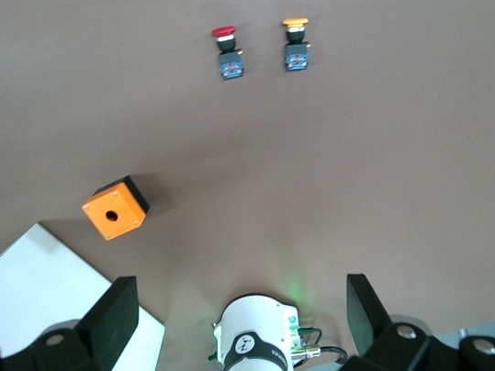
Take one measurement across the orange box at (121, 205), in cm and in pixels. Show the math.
Actual span ~ 9.1 cm
Opposite edges: (94, 224), (139, 194)
Span in the image = sqrt((139 - 94)**2 + (224 - 194)**2) = 54 px
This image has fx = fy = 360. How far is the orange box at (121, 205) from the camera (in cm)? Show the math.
Depth = focal length * actual span / span in the image = 360 * 9.1 / 54 = 60.7 cm
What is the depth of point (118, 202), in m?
0.600
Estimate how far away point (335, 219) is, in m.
0.699
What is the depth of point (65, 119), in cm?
61.1
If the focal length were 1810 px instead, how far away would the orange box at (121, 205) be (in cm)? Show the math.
Depth = focal length * actual span / span in the image = 1810 * 9.1 / 54 = 305.0 cm
